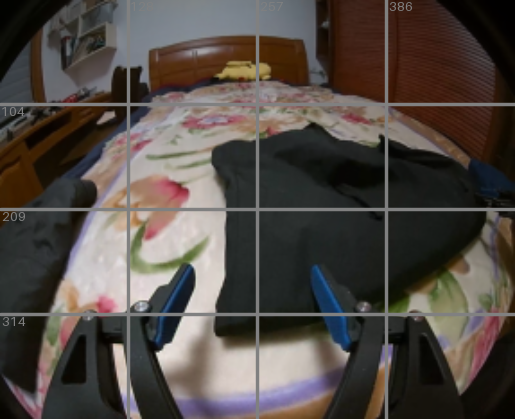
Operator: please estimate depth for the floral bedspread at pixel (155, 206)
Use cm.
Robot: 24.8
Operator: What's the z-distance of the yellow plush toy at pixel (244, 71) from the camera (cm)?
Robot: 123.6
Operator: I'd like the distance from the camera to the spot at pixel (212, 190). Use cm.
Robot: 27.0
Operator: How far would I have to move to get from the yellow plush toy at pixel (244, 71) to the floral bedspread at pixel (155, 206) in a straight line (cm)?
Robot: 148.8
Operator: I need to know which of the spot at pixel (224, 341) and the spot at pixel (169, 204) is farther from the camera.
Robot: spot at pixel (169, 204)
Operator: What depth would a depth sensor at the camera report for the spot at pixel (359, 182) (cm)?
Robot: 21.0
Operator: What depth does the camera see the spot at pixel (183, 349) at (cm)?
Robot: 11.3
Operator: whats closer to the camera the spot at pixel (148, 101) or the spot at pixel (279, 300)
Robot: spot at pixel (279, 300)
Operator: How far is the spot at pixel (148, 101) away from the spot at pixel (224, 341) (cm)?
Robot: 150.6
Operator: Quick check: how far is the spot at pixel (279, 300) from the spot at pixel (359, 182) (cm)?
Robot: 17.5
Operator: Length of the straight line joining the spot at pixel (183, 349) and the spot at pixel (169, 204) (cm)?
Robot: 18.8
